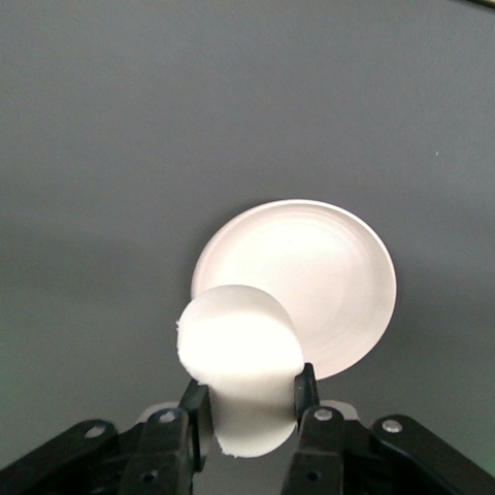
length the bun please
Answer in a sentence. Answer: The longest side of the bun is approximately 6.5 cm.
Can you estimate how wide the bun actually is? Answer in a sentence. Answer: The width of the bun is 3.6 cm.
